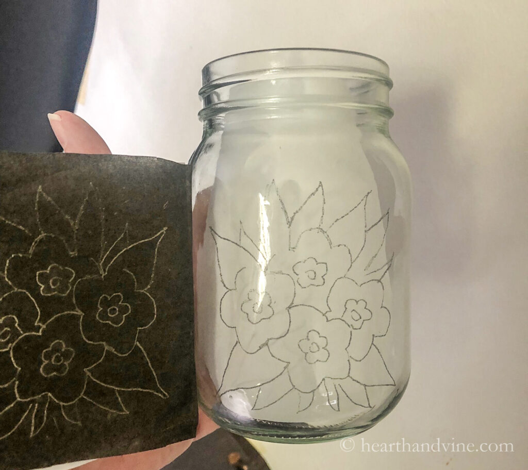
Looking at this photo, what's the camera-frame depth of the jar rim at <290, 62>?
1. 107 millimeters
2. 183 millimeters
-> 2.
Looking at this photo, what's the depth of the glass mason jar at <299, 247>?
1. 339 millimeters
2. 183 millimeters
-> 2.
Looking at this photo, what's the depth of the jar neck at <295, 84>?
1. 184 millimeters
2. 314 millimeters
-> 1.
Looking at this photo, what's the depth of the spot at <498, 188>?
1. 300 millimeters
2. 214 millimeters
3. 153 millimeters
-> 2.
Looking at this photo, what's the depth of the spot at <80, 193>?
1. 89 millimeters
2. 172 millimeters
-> 2.
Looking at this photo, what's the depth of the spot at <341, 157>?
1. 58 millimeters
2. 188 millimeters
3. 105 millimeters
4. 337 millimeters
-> 2.
